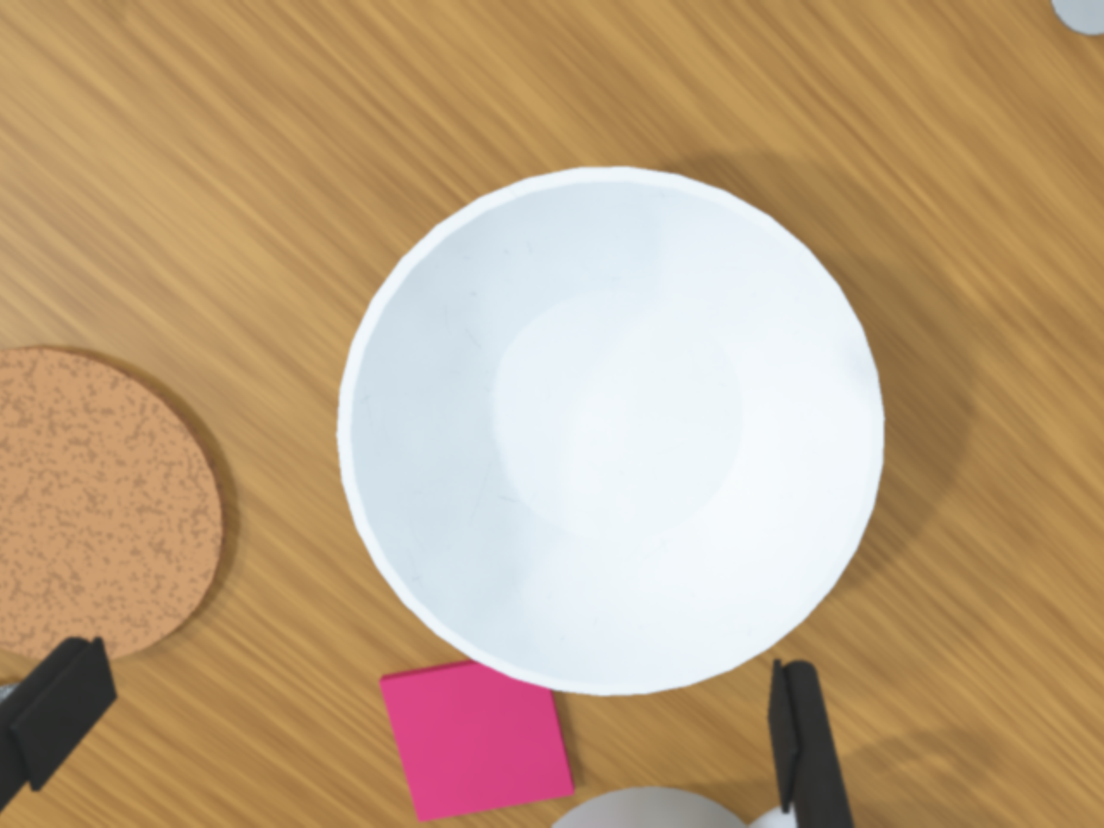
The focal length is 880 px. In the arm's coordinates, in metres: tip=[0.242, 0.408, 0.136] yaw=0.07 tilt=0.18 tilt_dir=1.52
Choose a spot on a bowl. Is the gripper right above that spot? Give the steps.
Bowl: at (611, 430)
Where the gripper would land: (555, 409)
Offset right in the picture ≈ 0.016 m
Offset up in the picture ≈ -0.005 m
Picture right, in the arm's axes = (cos(yaw), sin(yaw)) = (cos(0.07), sin(0.07)) = (0.998, 0.070)
Picture up, in the arm's axes = (-sin(yaw), cos(yaw)) = (-0.070, 0.998)
Move = offset right × picture right + offset up × picture up = 0.016 × (0.998, 0.070) + (-0.005) × (-0.070, 0.998) = (0.016, -0.004) m
Target = tip + move = (0.242, 0.408) + (0.016, -0.004) = (0.258, 0.404) m
Length of the move = √(0.016² + (-0.004)²) = 0.016 m
Lined up (within 0.02 m)? 0.016 < 0.02, so yes
